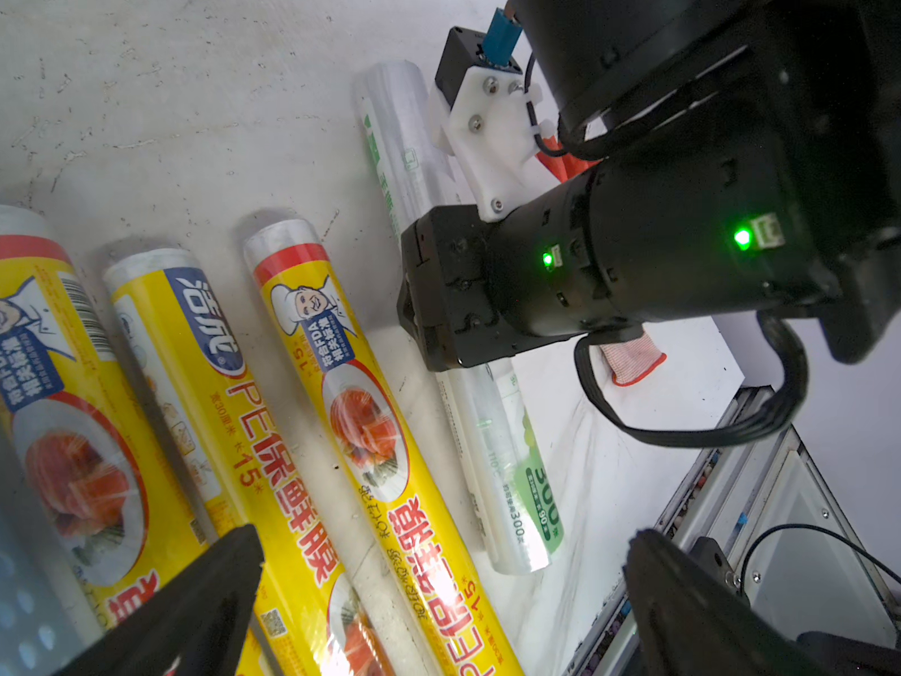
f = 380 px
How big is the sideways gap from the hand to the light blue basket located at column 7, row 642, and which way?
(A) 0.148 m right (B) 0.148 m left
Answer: (B) 0.148 m left
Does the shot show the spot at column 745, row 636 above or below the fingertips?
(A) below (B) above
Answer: (A) below
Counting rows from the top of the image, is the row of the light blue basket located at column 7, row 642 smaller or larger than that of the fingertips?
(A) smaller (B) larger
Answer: (B) larger
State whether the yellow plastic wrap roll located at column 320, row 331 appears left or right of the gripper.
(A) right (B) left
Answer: (B) left
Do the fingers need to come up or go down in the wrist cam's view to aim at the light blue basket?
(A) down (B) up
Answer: (A) down
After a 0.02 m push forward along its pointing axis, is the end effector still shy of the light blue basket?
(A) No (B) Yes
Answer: (A) No
